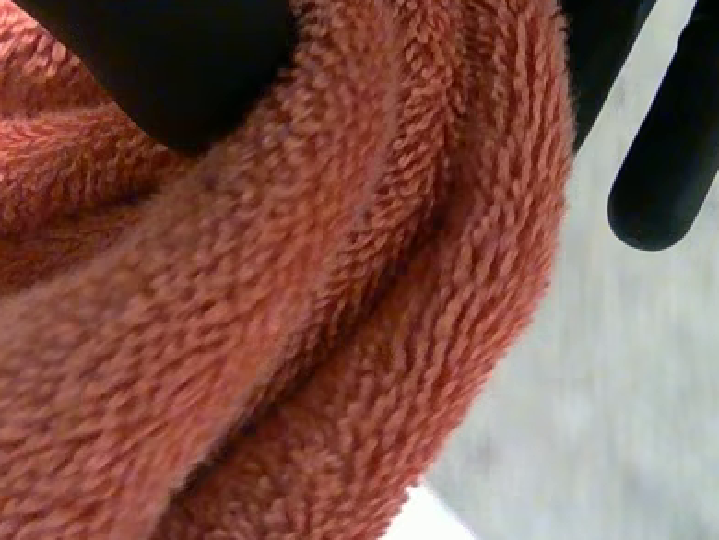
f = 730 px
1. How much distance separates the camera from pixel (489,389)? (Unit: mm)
about 723mm
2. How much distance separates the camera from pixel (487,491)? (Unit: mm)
about 724mm
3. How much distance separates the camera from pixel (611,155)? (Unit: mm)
about 669mm
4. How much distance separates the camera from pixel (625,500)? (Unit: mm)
about 664mm
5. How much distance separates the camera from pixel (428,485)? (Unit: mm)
about 754mm
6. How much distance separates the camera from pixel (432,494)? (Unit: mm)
about 746mm
